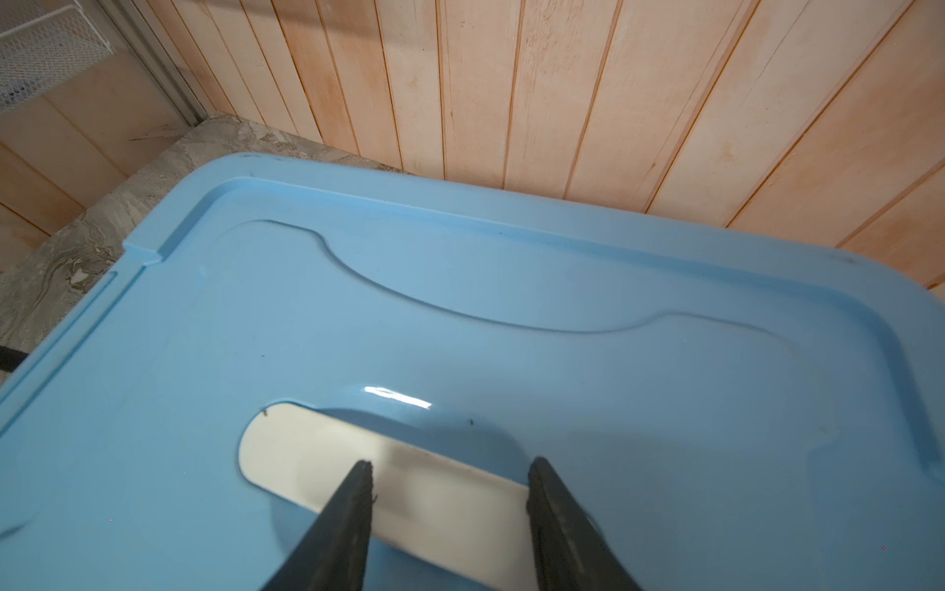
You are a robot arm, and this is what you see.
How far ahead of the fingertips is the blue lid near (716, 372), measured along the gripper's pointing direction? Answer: 0.018 meters
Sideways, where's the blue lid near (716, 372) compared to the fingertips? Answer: 0.085 meters to the right
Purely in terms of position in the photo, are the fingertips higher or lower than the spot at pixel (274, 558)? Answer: Higher
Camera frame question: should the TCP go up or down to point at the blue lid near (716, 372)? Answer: Up
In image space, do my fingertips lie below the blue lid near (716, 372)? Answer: Yes
